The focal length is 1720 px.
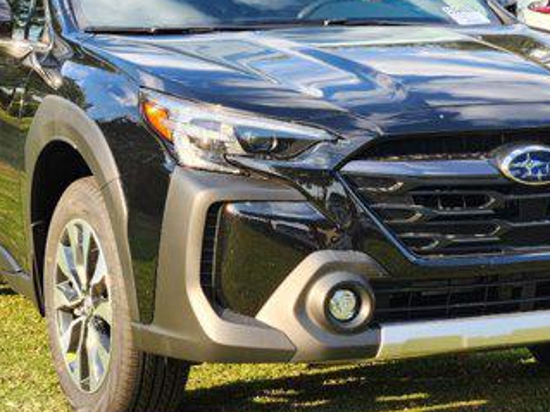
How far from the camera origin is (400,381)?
20.1ft

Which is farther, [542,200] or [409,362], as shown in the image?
[409,362]

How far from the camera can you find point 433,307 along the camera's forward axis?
5019 millimetres

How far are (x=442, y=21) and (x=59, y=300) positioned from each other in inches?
68.9

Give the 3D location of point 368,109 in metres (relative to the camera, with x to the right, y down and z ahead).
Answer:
(0.27, -0.28, 4.92)

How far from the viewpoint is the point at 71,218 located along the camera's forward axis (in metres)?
5.50

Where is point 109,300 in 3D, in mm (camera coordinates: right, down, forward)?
(-511, 292, 5326)

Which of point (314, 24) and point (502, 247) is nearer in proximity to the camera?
point (502, 247)

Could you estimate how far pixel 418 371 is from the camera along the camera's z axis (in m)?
6.28

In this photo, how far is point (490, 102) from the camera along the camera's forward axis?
16.5ft

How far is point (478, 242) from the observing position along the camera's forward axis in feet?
16.2

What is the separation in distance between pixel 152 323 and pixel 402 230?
2.60 feet

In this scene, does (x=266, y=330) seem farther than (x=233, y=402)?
No

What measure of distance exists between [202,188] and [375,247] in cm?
51

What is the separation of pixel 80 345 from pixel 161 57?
1.00 meters

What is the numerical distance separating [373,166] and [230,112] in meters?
0.44

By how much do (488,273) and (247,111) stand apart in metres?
0.84

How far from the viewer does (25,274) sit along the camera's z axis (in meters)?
6.06

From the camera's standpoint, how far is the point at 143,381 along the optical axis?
5.32 metres

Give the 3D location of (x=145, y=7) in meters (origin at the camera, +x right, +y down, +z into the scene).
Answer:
(-0.44, -0.68, 5.89)

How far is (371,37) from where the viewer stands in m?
5.79
